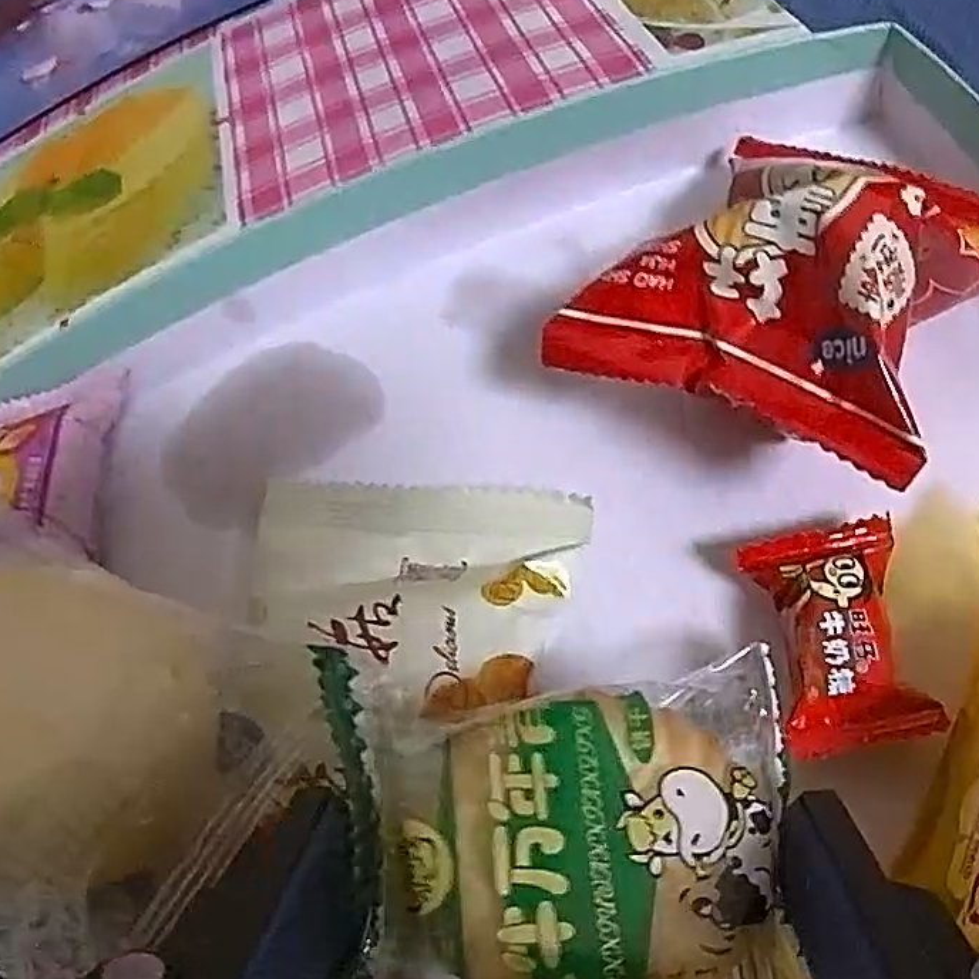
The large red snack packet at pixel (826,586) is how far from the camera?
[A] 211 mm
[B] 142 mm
B
